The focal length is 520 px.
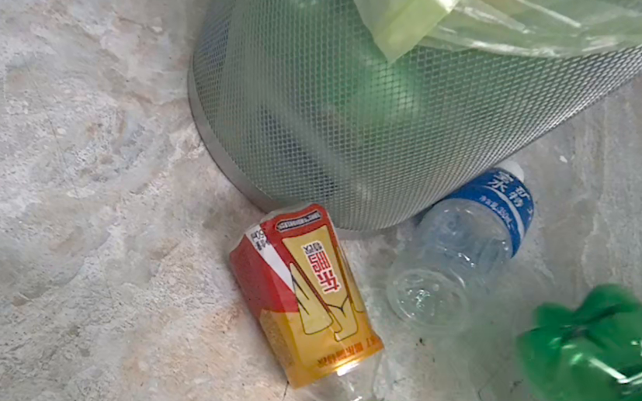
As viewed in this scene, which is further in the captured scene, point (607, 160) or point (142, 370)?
point (607, 160)

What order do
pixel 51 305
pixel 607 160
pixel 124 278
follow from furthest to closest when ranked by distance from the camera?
1. pixel 607 160
2. pixel 124 278
3. pixel 51 305

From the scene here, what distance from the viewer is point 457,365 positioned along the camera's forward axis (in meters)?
0.401

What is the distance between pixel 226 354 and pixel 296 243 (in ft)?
0.256

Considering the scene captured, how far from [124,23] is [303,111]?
7.01 inches

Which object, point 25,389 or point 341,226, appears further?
point 341,226

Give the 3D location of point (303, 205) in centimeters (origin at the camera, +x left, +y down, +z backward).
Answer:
(1.3, 0.4, -32.3)

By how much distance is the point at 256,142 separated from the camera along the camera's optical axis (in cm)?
34.2

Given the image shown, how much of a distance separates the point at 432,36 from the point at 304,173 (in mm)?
123

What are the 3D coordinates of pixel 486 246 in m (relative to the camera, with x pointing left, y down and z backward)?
(-0.103, 0.031, -0.381)

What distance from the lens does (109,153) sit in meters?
0.332

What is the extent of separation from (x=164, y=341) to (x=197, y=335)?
2.2cm

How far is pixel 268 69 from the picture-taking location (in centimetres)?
31.0

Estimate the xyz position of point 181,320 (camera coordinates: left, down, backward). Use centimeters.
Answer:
(8.5, 6.9, -30.5)

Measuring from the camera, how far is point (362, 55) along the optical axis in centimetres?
26.8

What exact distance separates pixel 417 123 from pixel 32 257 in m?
0.221

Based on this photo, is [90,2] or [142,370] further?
[90,2]

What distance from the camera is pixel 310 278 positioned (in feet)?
0.982

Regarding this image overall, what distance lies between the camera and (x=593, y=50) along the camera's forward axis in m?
0.240

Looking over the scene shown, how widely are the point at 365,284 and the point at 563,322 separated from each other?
0.133m

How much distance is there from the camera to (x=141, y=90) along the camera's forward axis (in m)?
0.371

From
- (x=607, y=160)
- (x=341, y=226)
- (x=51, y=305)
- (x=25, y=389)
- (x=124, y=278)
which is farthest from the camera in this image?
(x=607, y=160)

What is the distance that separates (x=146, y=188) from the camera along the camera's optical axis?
336 millimetres
